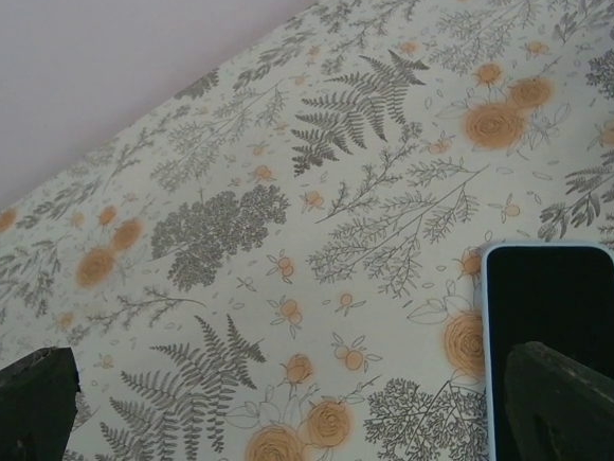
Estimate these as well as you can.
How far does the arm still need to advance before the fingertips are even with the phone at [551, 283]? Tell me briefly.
161 millimetres more.
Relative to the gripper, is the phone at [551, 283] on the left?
No.
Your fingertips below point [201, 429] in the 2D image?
No.
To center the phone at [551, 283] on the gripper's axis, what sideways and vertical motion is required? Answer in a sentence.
It's 160 millimetres right and 88 millimetres down in the gripper's frame.
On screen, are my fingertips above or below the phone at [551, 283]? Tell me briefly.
The fingertips appear below the phone at [551, 283] in the photo.
